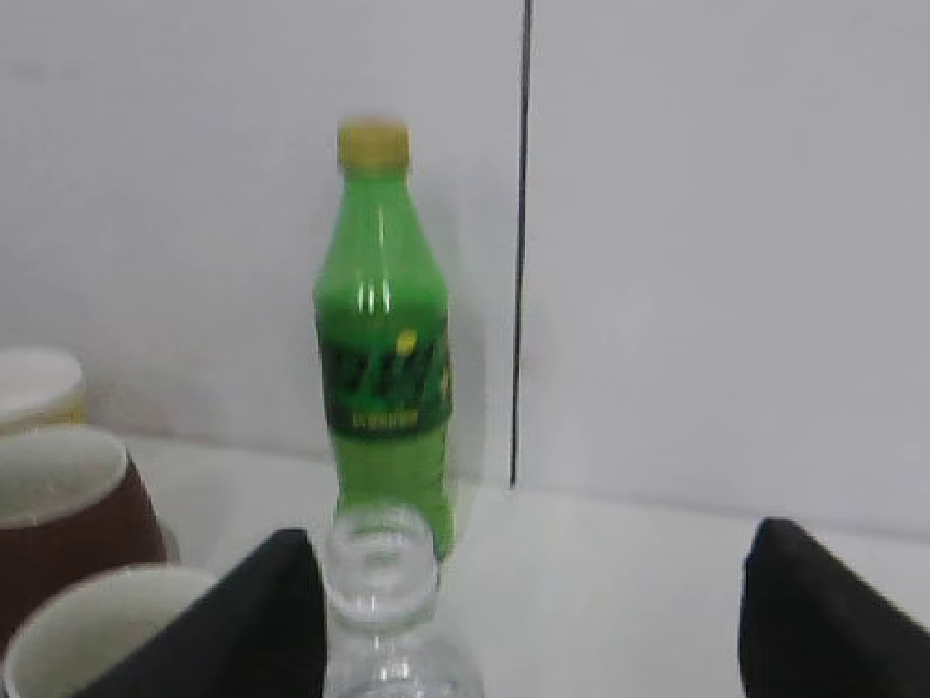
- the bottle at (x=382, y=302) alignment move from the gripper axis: left by 59 millimetres, then down by 40 millimetres
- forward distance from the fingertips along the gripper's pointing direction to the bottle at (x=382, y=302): 257 millimetres
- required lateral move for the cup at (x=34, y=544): left
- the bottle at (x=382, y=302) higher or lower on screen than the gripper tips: higher
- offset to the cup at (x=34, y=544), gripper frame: left by 198 millimetres, then down by 128 millimetres, then forward by 218 millimetres
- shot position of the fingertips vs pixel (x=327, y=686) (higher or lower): higher
